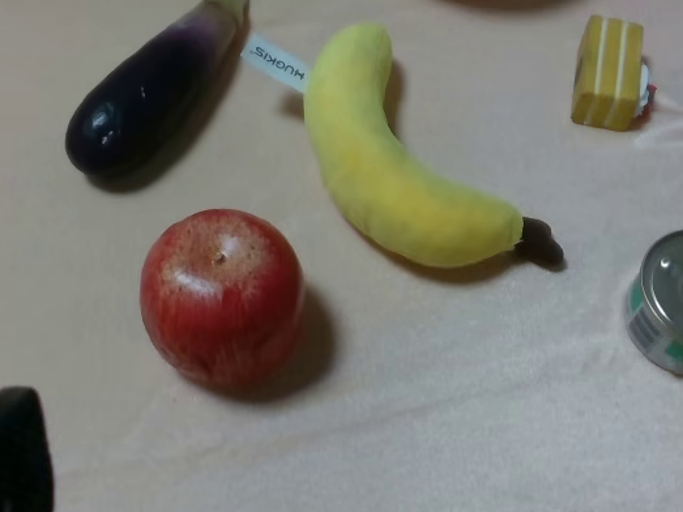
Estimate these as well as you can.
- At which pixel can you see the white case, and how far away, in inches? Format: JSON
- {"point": null, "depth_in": null}
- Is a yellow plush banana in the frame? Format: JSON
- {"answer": true}
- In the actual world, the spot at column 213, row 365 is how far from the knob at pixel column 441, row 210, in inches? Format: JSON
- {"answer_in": null}
